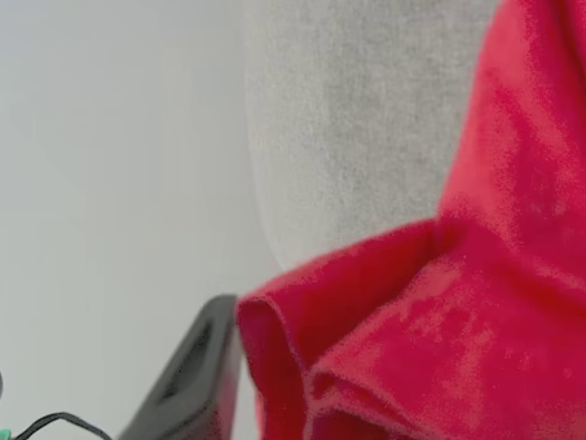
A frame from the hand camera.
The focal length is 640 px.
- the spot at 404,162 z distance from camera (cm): 21.4
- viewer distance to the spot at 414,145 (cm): 20.7
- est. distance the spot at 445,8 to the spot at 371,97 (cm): 5.5
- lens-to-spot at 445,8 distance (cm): 17.9
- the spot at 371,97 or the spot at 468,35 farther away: spot at 371,97
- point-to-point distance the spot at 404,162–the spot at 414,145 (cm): 0.9
